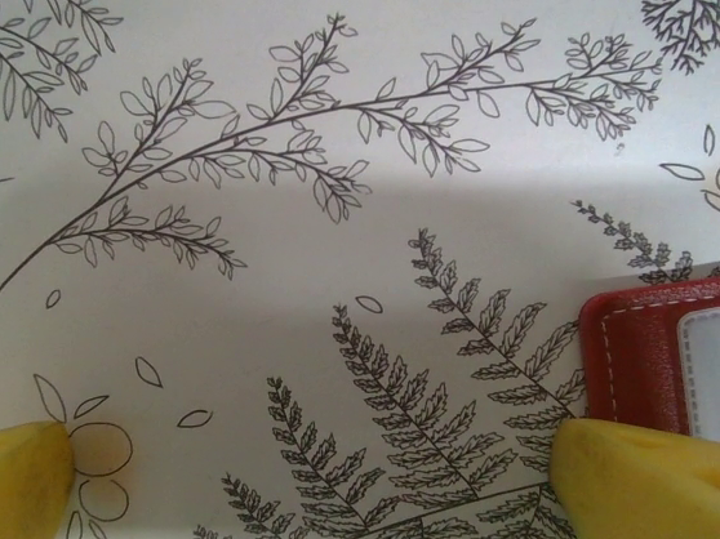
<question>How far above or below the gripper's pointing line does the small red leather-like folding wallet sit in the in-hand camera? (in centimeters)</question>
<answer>According to the wrist camera, the small red leather-like folding wallet sits relative to the claw's center line at 2.2 centimetres up.</answer>
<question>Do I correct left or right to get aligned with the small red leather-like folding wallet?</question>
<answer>In the photo, the small red leather-like folding wallet is found to the right of the gripper.</answer>
